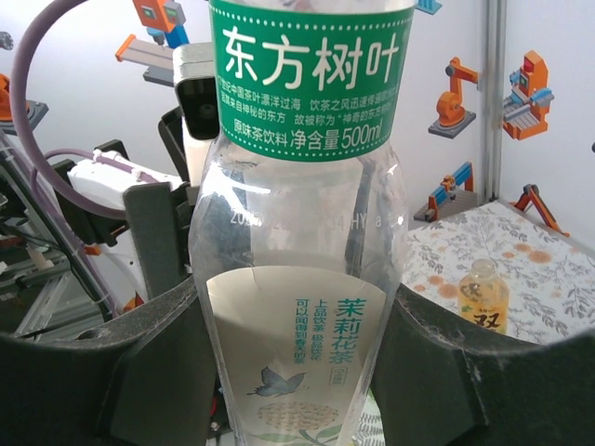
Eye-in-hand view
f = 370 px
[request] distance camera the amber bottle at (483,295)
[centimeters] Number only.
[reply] 46.5
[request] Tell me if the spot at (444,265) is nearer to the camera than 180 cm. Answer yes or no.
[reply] Yes.
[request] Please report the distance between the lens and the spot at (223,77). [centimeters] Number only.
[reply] 7.1
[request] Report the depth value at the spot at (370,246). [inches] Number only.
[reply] 3.2
